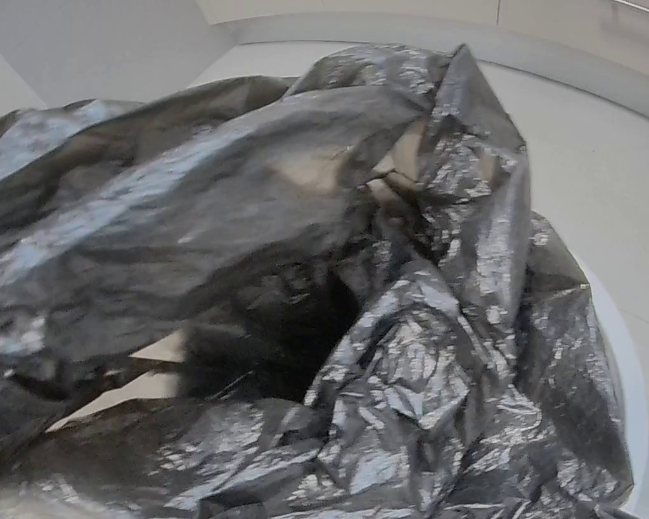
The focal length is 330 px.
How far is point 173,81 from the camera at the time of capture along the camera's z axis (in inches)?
35.54

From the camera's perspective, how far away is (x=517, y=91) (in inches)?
21.49

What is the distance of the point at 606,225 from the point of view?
1.185 ft

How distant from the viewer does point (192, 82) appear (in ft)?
3.118

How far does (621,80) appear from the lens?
422 mm

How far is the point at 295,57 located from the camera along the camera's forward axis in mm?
820

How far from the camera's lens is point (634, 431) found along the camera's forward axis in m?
0.079

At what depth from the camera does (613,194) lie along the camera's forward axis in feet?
1.252
